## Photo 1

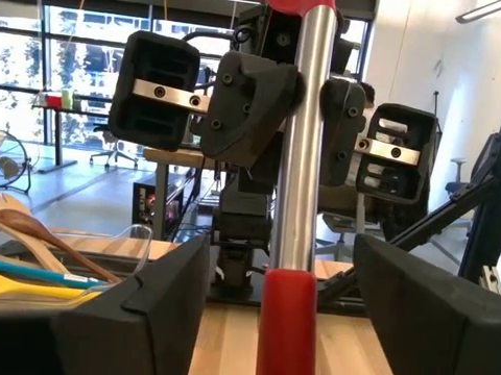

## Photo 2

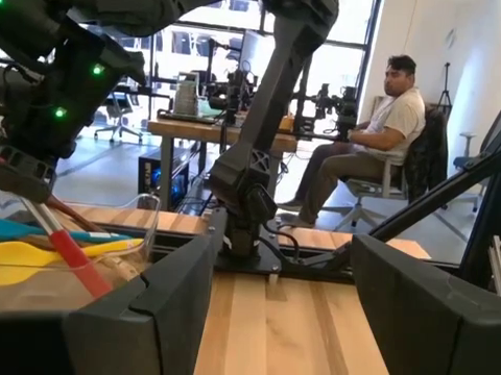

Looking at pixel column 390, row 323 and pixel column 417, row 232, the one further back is pixel column 417, row 232.
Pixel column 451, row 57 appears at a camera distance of 3.76 metres.
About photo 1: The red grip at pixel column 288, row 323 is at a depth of 0.09 metres.
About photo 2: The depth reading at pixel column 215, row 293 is 0.46 metres.
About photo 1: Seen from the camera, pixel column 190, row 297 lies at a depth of 0.08 metres.
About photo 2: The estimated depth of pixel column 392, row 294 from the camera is 0.08 metres.
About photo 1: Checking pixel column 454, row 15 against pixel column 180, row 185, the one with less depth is pixel column 180, row 185.
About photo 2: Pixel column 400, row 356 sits 0.08 metres from the camera.
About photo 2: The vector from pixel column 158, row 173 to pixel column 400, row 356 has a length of 2.41 metres.
